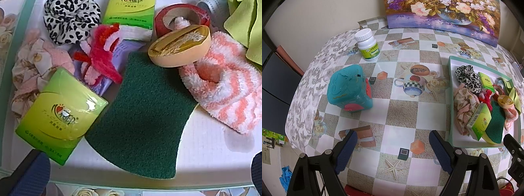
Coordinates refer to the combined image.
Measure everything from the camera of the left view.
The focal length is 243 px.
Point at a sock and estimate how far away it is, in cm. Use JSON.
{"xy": [231, 94], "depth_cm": 15.0}
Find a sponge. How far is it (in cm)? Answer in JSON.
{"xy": [144, 114], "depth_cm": 18.3}
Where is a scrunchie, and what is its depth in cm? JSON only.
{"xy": [71, 17], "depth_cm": 21.3}
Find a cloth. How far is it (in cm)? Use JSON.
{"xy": [257, 21], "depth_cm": 18.7}
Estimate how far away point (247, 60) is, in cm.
17.2
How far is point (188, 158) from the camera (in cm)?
19.8
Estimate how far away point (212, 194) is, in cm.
18.7
